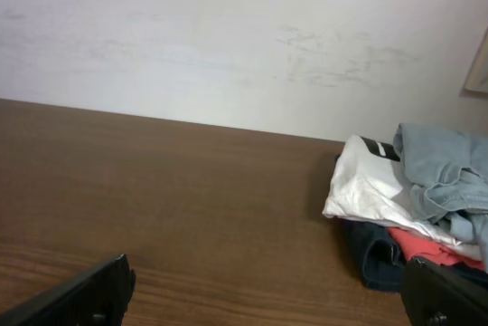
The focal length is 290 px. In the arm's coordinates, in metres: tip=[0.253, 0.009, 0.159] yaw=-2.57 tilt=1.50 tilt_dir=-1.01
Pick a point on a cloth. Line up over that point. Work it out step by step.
Cloth: pixel (473, 194)
Going straight down, the gripper lands: below the picture
Error right in the picture ≈ 0.211 m
Error up in the picture ≈ 0.171 m
Picture right, in the arm's axes = (cos(yaw), sin(yaw)) = (cos(-2.57), sin(-2.57)) = (-0.841, -0.541)
Picture up, in the arm's axes = (-sin(yaw), cos(yaw)) = (0.541, -0.841)
Move = error right × picture right + error up × picture up = 0.211 × (-0.841, -0.541) + 0.171 × (0.541, -0.841) = (-0.085, -0.258) m
Target = tip + move = (0.253, 0.009) + (-0.085, -0.258) = (0.168, -0.249) m
Distance to move = √((-0.085)² + (-0.258)²) = 0.272 m
Lined up to begin with (within 0.02 m)? 0.272 ≥ 0.02, so no
